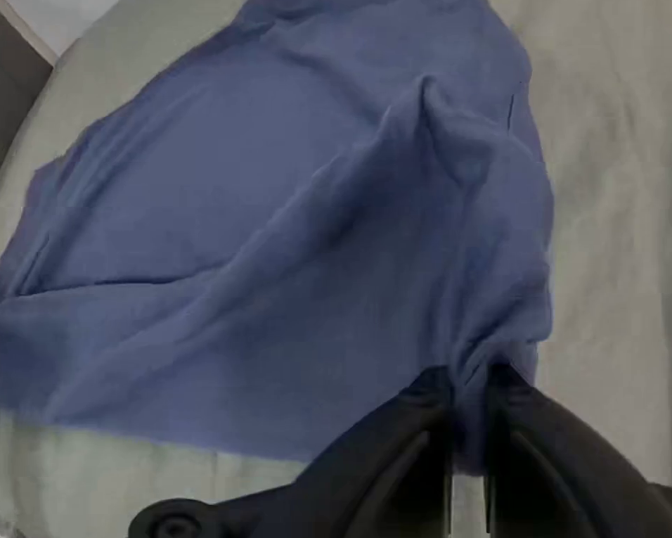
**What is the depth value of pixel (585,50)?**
Around 18.0 cm

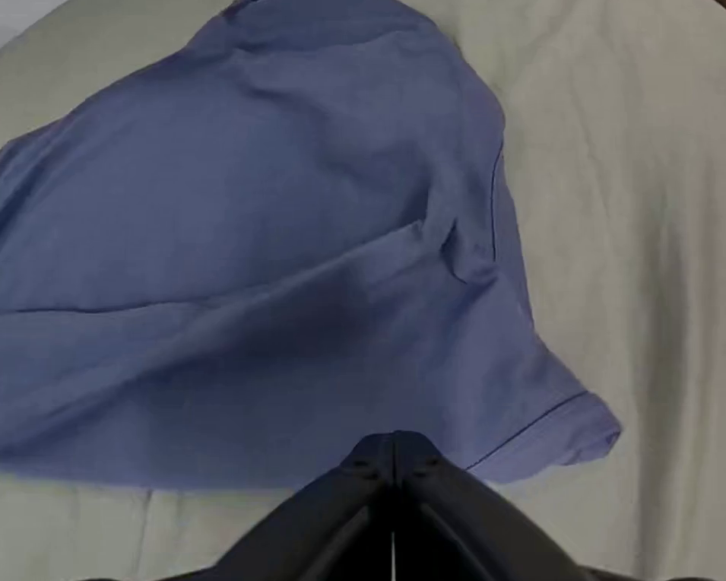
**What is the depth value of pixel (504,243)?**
Around 20.1 cm

